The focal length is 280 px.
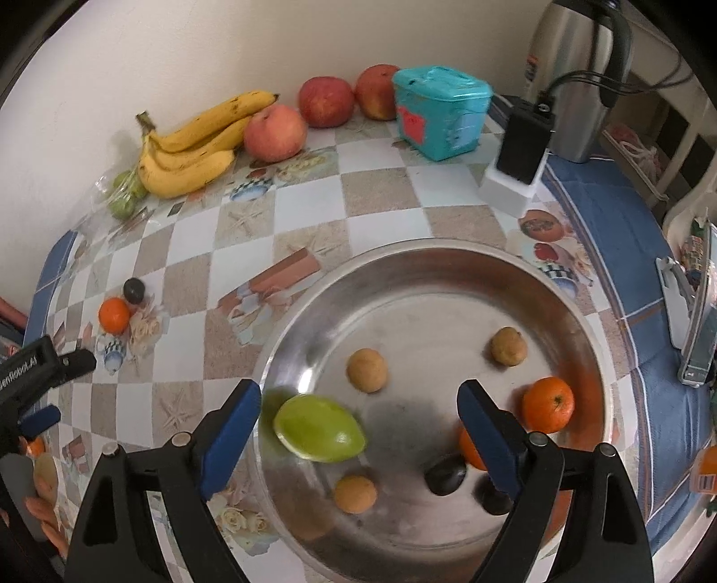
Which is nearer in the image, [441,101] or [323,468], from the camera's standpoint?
[323,468]

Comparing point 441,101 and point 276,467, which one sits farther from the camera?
point 441,101

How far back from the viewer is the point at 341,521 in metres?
0.139

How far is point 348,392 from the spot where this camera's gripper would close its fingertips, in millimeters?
51

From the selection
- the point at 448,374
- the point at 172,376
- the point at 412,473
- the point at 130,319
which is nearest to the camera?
the point at 412,473

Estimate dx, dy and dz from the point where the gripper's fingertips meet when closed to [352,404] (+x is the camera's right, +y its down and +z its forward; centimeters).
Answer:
(-0.4, 2.6, 4.4)

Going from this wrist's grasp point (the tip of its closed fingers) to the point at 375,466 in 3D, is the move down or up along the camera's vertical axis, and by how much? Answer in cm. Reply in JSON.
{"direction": "down", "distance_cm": 6.5}

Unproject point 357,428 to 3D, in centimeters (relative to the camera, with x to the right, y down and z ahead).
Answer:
(0.0, 7.0, 15.0)

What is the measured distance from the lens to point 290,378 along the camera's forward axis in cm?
16.9

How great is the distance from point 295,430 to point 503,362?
135mm

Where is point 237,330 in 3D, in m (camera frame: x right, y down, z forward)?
(-0.096, 0.018, 0.205)

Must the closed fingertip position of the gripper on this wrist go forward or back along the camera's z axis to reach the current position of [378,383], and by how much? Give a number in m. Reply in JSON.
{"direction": "forward", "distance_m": 0.032}

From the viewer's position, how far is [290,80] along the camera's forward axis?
290mm

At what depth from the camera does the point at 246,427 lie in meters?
0.093

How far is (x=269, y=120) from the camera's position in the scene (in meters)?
0.234

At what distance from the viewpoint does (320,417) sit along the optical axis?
0.141m

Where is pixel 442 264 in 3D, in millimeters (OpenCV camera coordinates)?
(58, -30, 179)

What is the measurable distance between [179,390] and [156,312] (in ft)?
0.294

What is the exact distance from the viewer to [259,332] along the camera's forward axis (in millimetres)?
202

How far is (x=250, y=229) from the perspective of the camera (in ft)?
0.791

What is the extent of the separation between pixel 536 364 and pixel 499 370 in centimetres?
3.0

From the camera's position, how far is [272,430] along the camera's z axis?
0.497ft

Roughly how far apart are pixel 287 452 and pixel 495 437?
0.128 m

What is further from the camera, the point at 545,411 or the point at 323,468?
the point at 323,468

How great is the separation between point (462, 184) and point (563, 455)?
9.66 inches

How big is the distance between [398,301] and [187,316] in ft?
0.610

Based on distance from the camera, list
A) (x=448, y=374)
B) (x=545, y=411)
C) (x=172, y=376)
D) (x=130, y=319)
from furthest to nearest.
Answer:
(x=130, y=319)
(x=172, y=376)
(x=448, y=374)
(x=545, y=411)
